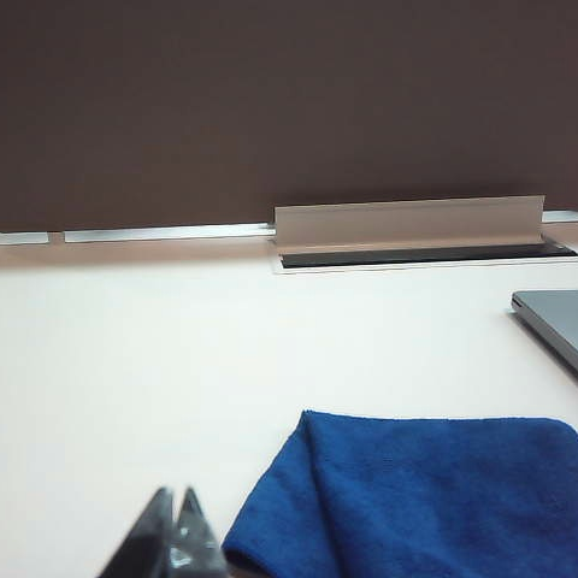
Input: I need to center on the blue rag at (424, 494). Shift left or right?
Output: The blue rag at (424, 494)? right.
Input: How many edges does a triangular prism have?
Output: A triangular prism has nine edges.
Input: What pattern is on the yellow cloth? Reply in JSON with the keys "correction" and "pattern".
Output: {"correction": "The cloth is blue, not yellow", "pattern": "none, it is plain"}
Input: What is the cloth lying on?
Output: The white tabletop
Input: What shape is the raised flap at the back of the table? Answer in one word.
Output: Rectangular
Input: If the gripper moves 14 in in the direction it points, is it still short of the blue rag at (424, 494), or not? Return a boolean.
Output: False
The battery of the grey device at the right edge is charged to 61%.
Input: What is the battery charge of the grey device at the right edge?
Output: 61%
